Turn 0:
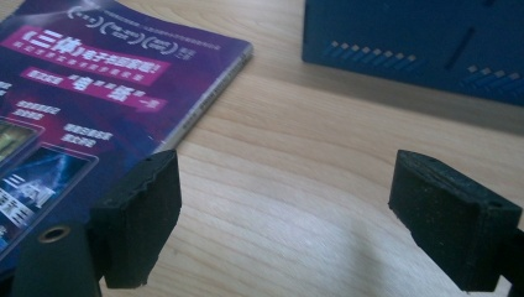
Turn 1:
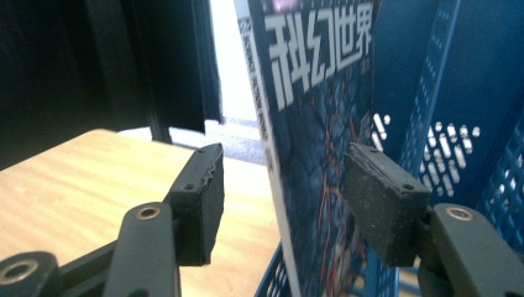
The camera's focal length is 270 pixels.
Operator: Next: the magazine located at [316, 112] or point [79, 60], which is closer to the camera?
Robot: magazine located at [316, 112]
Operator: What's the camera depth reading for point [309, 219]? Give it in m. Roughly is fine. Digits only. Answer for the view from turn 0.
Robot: 0.12
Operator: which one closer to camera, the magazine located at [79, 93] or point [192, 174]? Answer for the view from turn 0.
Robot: point [192, 174]
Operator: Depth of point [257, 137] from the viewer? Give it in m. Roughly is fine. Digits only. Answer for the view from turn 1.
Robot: 1.86
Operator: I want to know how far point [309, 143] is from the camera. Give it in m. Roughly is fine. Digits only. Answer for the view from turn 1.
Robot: 0.16
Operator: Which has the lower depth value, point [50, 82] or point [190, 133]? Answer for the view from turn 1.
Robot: point [50, 82]
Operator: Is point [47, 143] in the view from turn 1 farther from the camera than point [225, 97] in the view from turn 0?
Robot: Yes
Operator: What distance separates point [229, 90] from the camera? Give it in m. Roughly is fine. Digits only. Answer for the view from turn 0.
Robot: 0.18
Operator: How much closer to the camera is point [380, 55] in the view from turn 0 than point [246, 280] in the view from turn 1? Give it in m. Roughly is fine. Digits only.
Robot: 0.12
